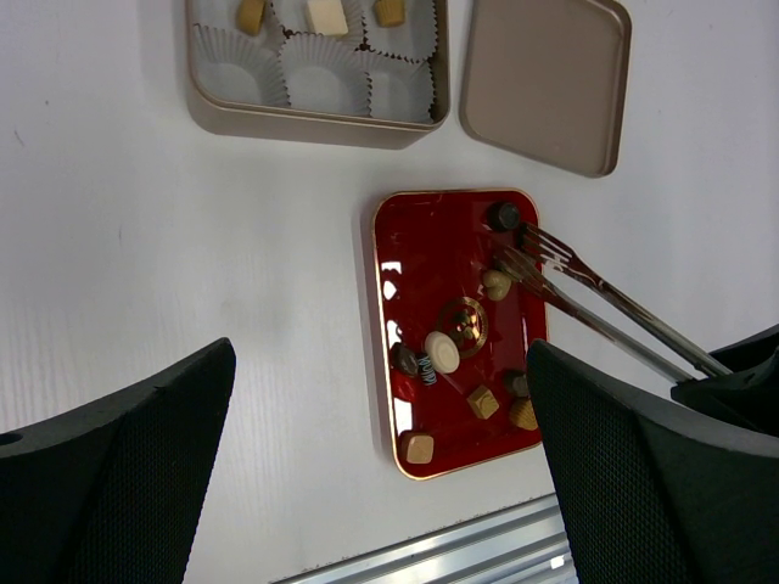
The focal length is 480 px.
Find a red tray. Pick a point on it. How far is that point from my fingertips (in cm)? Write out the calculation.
Where the fingertips would meet: pixel (379, 353), depth ~ 14.9 cm
Red tray: pixel (433, 240), depth ~ 41.7 cm
Ahead = object depth - fingertip depth = 41.7 - 14.9 = 26.8 cm
Right of the fingertips ~ 4.1 cm
Down from the fingertips ~ -6.6 cm
Distance = sqrt(ahead**2 + right**2 + down**2) = sqrt(26.8**2 + 4.1**2 + (-6.6)**2) = 27.9 cm
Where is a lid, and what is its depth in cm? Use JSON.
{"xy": [548, 61], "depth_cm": 46.8}
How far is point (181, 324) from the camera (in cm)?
33.9
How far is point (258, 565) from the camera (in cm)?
36.2
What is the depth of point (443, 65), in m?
0.369
